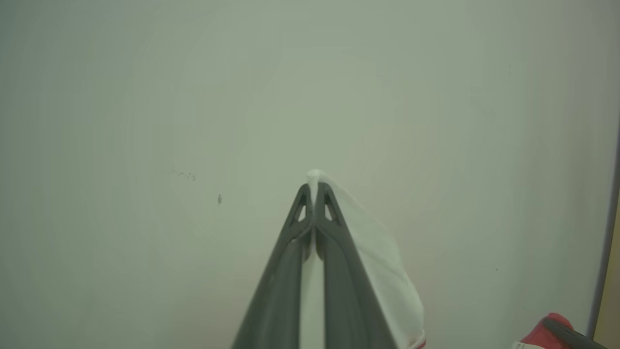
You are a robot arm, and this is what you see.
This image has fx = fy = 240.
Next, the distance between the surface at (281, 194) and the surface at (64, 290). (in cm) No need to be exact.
21 centimetres
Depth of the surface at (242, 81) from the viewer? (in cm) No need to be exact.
26 centimetres
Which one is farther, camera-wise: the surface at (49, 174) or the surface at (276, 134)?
the surface at (276, 134)
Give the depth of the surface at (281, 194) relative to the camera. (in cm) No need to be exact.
27 centimetres
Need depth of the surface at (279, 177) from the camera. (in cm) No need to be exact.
27 centimetres
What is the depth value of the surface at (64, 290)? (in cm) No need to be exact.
18 centimetres
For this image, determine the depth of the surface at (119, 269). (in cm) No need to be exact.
20 centimetres
